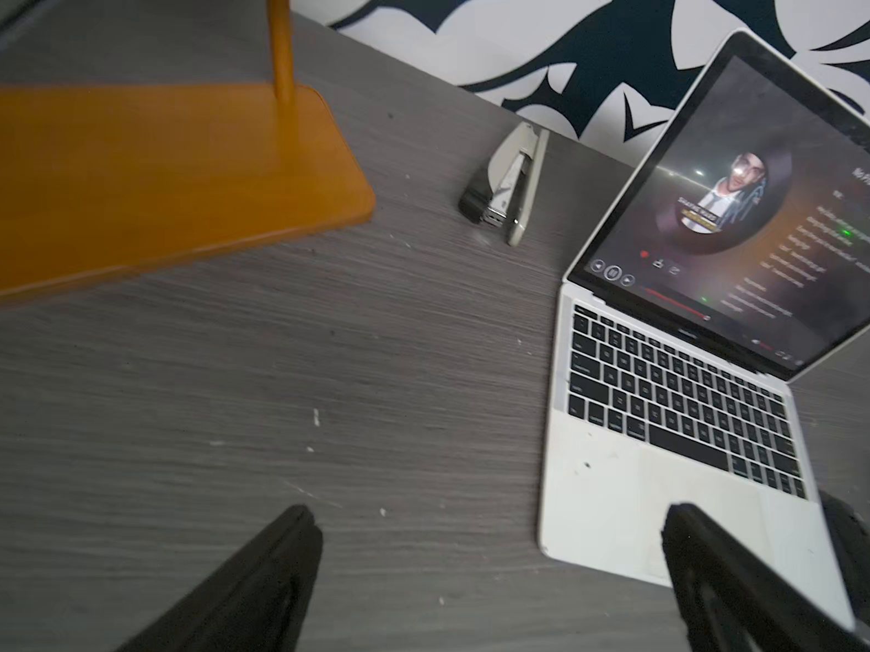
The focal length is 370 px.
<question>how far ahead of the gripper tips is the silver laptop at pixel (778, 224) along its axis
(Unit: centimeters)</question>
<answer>24.6</answer>
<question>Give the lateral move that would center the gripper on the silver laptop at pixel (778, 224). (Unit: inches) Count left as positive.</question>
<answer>-9.6</answer>
